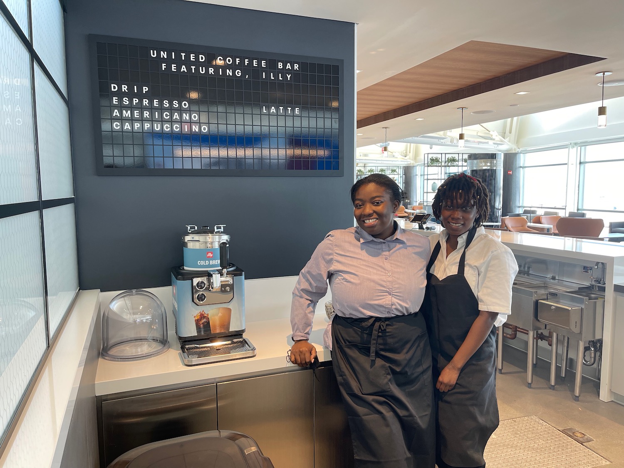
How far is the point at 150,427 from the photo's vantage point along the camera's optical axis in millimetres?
1802

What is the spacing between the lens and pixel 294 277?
2561 mm

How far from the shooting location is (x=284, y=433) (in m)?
2.00

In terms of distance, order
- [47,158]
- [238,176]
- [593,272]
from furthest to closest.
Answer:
[593,272], [238,176], [47,158]

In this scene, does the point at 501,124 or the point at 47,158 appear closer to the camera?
the point at 47,158

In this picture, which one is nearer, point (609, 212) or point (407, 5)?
point (407, 5)

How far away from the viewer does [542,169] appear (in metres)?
12.9

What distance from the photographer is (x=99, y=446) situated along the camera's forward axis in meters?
1.74

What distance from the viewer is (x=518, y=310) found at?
11.3 ft

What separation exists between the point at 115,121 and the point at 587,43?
10.7ft

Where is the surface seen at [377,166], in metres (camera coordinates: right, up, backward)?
(2.72, 2.82, -18.70)

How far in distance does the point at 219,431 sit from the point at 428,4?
226 centimetres

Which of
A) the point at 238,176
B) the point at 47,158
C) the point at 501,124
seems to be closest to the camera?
the point at 47,158

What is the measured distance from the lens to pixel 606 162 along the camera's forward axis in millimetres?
10734

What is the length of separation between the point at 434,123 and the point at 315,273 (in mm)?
6244

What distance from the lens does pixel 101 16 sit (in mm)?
2119

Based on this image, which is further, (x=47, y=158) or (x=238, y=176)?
(x=238, y=176)

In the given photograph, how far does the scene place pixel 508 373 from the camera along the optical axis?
368 centimetres

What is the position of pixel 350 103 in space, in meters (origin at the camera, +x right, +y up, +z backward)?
(0.22, 0.76, -2.64)

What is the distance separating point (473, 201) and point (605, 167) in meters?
11.2

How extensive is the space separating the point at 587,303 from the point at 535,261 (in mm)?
798

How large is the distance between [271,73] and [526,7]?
1468mm

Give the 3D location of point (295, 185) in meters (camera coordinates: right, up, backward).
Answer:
(-0.09, 0.27, -2.54)
